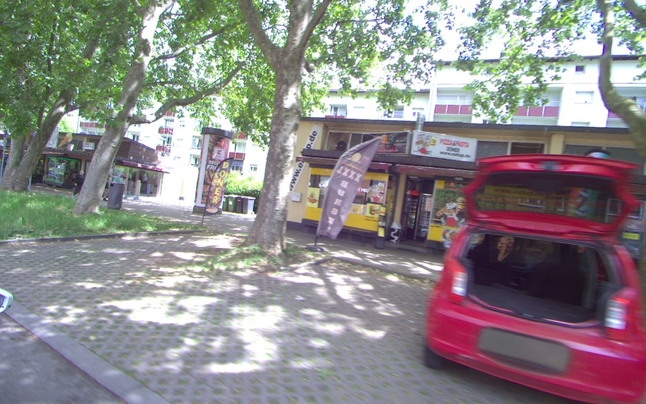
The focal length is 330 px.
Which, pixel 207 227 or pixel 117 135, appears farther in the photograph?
pixel 207 227

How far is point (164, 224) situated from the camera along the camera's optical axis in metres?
10.2

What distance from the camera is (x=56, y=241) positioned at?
6.90 metres

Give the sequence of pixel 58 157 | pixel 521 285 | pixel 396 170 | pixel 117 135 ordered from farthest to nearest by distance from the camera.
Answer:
pixel 58 157, pixel 396 170, pixel 117 135, pixel 521 285

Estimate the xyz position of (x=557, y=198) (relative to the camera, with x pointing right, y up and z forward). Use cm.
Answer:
(185, 10, 264)

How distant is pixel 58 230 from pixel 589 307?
9.64 m

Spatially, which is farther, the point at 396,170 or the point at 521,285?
the point at 396,170

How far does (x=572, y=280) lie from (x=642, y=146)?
300cm

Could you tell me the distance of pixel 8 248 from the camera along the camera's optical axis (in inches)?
241

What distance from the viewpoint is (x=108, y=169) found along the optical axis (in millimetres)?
9460

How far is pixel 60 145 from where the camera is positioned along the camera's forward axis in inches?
942

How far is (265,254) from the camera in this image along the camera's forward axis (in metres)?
6.88

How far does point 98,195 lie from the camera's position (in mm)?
9401

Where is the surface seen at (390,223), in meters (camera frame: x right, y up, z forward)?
(2.32, -0.42, 11.77)

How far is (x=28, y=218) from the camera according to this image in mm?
7497

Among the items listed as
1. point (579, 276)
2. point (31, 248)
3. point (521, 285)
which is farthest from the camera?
point (31, 248)

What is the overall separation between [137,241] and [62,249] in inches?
63.0

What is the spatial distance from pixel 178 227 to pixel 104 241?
268cm

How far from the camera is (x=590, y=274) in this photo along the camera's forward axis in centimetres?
348

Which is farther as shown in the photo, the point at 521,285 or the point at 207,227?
the point at 207,227

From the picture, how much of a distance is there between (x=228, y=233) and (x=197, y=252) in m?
2.74

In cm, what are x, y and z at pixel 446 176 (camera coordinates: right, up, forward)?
(348, 96, 946)

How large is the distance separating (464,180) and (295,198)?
20.4 ft
